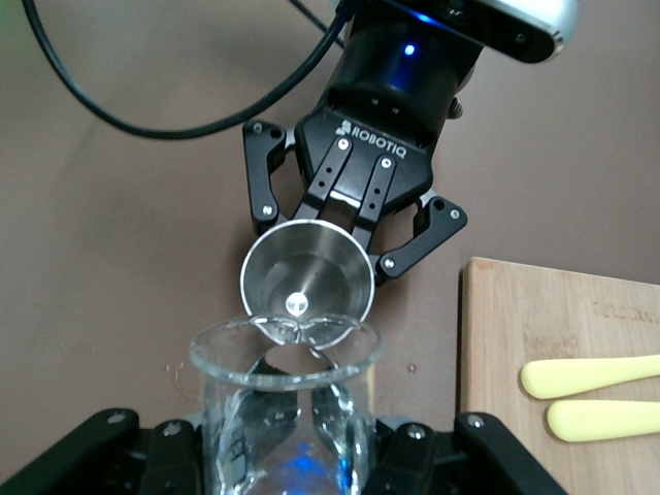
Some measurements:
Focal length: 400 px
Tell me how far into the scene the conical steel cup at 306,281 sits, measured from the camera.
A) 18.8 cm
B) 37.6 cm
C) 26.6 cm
A
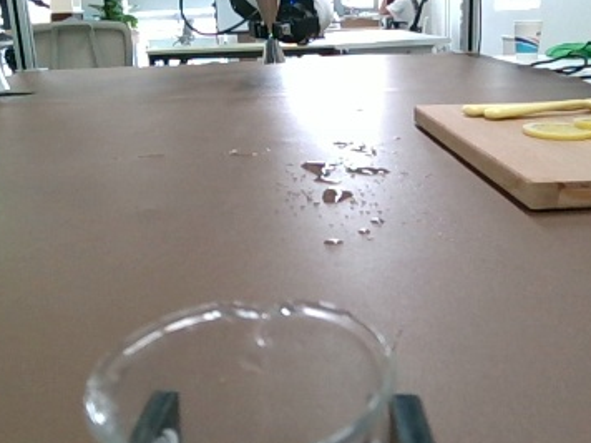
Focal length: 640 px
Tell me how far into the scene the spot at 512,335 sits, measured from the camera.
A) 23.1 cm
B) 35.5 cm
A
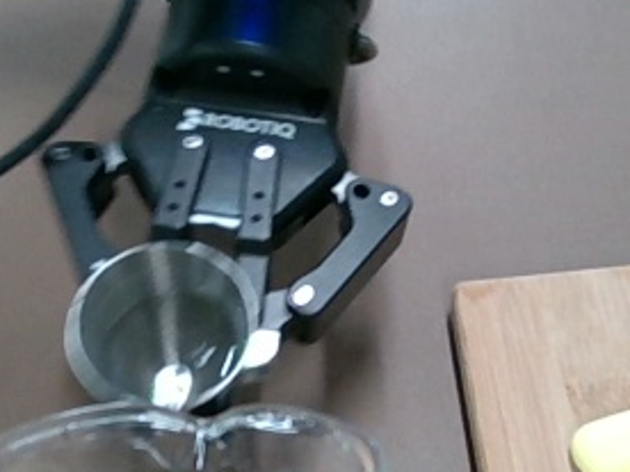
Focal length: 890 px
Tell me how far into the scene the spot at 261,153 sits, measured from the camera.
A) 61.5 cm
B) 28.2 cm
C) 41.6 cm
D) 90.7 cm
B
